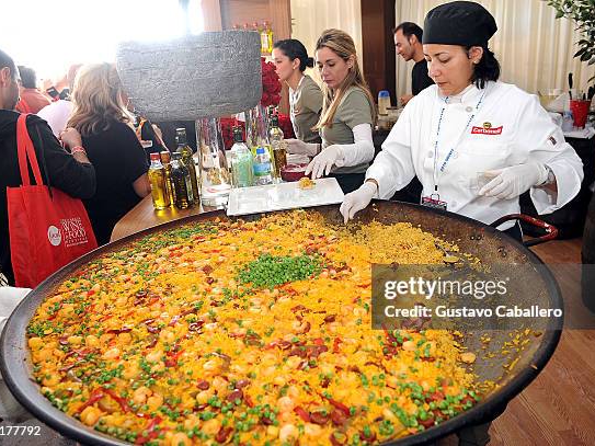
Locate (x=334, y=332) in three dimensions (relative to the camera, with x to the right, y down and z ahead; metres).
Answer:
(0.10, 0.29, 1.26)

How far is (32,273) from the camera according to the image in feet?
7.19

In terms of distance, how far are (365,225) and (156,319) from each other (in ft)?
3.02

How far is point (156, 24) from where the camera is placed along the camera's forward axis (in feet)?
4.58

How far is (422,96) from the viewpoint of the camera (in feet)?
7.23

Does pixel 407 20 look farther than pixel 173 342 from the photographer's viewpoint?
Yes

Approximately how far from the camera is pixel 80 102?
115 inches

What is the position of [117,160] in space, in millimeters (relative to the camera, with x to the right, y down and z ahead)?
(-1091, -380, 2897)

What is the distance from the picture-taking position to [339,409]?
99 cm

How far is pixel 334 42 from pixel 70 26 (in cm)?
569

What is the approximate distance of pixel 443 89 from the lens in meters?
2.00

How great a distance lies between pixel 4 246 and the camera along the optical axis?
7.32 ft

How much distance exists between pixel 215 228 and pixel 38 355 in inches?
36.9

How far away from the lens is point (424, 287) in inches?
57.9

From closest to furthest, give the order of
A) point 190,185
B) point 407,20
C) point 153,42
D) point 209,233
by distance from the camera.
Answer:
point 153,42 < point 209,233 < point 190,185 < point 407,20

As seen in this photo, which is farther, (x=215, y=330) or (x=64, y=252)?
(x=64, y=252)

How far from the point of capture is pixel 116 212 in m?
3.01

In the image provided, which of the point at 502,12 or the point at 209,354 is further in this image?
the point at 502,12

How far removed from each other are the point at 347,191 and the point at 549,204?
1374 mm

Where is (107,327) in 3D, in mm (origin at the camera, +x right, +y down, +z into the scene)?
(-549, 302, 1381)

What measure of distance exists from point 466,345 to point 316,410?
18.1 inches

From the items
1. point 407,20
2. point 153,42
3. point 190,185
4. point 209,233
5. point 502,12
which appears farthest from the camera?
point 407,20

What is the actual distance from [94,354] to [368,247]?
983 mm
